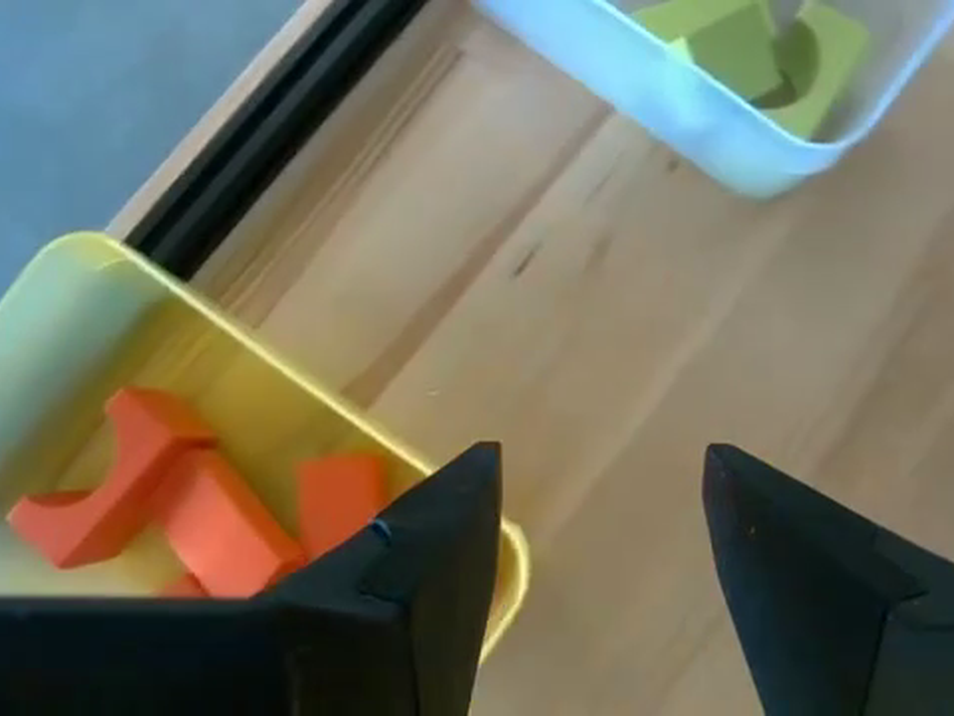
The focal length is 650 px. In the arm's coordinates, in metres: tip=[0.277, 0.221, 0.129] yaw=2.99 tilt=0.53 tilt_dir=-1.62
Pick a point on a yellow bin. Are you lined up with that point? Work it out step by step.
Yellow bin: at (66, 341)
Spot straight below the gripper: (606, 478)
Offset right in the picture ≈ -0.195 m
Offset up in the picture ≈ 0.050 m
Picture right, in the arm's axes = (cos(yaw), sin(yaw)) = (cos(2.99), sin(2.99)) = (-0.989, 0.151)
Picture up, in the arm's axes = (-sin(yaw), cos(yaw)) = (-0.151, -0.989)
Move = offset right * picture right + offset up * picture up = -0.195 * (-0.989, 0.151) + 0.050 * (-0.151, -0.989) = (0.185, -0.079) m
Target = tip + move = (0.277, 0.221) + (0.185, -0.079) = (0.462, 0.142) m
Distance to move = sqrt(0.185^2 + (-0.079)^2) = 0.201 m
Lined up (within 0.02 m)? 0.201 >= 0.02, so no
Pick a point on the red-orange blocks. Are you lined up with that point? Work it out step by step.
Red-orange blocks: at (173, 506)
Spot straight below the gripper: (606, 478)
Offset right in the picture ≈ -0.159 m
Offset up in the picture ≈ -0.009 m
Picture right, in the arm's axes = (cos(yaw), sin(yaw)) = (cos(2.99), sin(2.99)) = (-0.989, 0.151)
Picture up, in the arm's axes = (-sin(yaw), cos(yaw)) = (-0.151, -0.989)
Move = offset right * picture right + offset up * picture up = -0.159 * (-0.989, 0.151) + (-0.009) * (-0.151, -0.989) = (0.159, -0.015) m
Target = tip + move = (0.277, 0.221) + (0.159, -0.015) = (0.436, 0.206) m
Distance to move = sqrt(0.159^2 + (-0.015)^2) = 0.160 m
Lined up (within 0.02 m)? 0.160 >= 0.02, so no
